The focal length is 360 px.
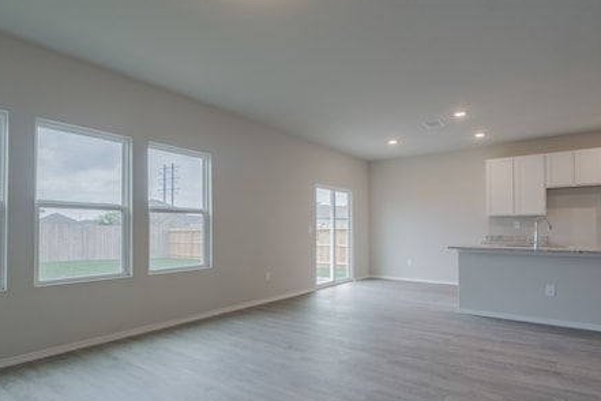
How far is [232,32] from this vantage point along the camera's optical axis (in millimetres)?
3095

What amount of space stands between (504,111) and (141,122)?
4.71 meters

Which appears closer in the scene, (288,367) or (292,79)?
(288,367)

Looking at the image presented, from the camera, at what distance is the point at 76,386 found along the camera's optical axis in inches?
100

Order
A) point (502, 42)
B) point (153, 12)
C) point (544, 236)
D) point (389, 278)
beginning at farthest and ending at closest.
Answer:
point (389, 278) > point (544, 236) > point (502, 42) > point (153, 12)

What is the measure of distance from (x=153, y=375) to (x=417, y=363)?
86.5 inches

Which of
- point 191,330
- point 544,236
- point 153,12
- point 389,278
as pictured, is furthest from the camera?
point 389,278

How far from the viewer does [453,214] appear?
7.54m

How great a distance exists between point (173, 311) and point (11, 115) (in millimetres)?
2557

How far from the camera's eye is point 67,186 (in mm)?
3470

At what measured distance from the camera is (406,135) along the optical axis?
255 inches

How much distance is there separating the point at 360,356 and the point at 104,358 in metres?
2.30

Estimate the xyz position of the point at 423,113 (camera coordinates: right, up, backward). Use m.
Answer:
(1.71, 1.20, -5.28)

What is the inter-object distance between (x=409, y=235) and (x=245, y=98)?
5.02 meters

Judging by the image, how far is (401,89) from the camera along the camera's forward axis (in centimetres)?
439

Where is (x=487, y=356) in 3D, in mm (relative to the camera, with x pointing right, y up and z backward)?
(1683, -1423, -3312)

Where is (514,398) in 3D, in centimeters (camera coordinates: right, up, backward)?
(145, -135, -248)

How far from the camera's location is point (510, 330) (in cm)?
419

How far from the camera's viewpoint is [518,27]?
310 centimetres

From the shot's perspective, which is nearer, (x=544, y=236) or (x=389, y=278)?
(x=544, y=236)

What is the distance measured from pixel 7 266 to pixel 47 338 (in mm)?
746

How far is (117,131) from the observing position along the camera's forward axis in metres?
3.84

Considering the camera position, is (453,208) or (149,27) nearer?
(149,27)
